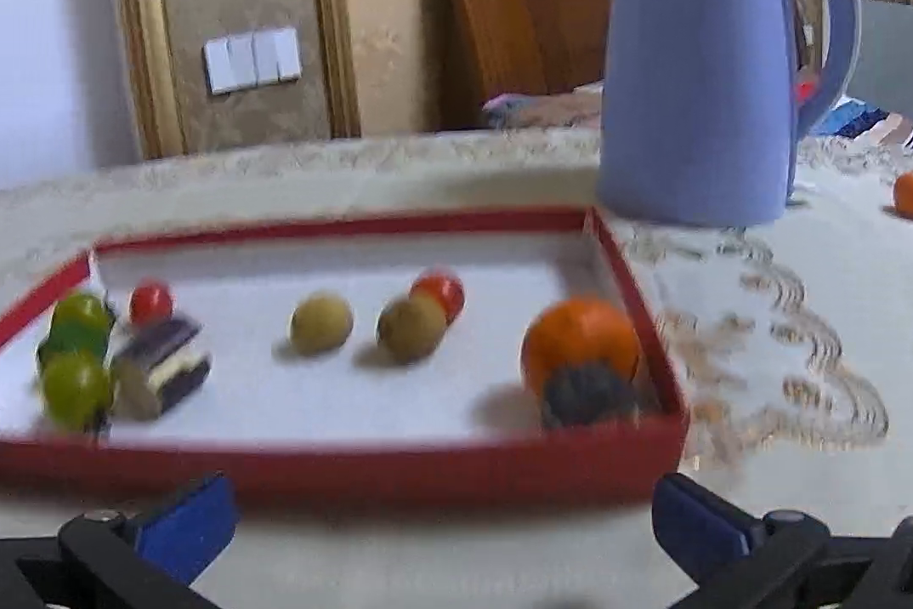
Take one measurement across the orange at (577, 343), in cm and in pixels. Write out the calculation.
Real size: about 4.3 cm
Edges: (520, 352), (635, 334)
Size in the image = sqrt((635 - 520)^2 + (352 - 334)^2) = 116 px
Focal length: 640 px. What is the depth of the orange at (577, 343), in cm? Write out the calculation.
Distance = focal length * real size / size in the image = 640 * 4.3 / 116 = 23.7 cm
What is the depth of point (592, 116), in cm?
111.1
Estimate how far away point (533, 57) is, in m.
1.28
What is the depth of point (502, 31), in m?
1.22
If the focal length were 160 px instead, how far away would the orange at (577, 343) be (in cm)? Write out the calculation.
Distance = focal length * real size / size in the image = 160 * 4.3 / 116 = 5.9 cm
